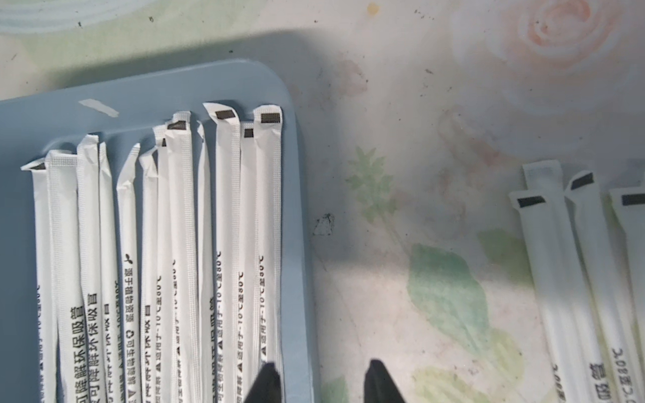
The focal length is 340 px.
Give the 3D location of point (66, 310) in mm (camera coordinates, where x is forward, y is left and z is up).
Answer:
(185, 142, -56)

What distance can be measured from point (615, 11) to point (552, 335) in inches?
5.51

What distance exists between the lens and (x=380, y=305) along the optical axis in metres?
0.171

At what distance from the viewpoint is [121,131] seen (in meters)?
0.184

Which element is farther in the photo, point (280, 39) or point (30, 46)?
point (30, 46)

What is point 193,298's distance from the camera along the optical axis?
0.576 feet

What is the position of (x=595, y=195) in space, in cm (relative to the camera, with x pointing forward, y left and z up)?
(15.5, -12.2, 0.3)

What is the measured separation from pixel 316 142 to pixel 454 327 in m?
0.107

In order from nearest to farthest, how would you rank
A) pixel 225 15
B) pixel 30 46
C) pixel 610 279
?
pixel 610 279, pixel 225 15, pixel 30 46

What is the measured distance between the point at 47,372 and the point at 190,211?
12.2 centimetres

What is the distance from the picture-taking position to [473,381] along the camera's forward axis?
0.538 feet

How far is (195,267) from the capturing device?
17.6cm

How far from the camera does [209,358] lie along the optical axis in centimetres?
17.3

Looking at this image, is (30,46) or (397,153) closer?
(397,153)

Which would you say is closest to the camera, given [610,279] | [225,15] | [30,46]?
[610,279]

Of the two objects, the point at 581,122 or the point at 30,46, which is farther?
the point at 30,46

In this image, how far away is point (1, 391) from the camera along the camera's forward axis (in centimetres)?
18.2

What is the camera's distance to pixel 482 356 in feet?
0.536

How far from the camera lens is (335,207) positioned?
0.571 ft

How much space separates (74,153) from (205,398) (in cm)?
14.5

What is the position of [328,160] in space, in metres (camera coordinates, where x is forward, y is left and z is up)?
(0.174, -0.003, 0.020)

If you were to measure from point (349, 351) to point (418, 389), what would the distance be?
1.40 inches

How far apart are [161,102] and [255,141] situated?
5.3 centimetres
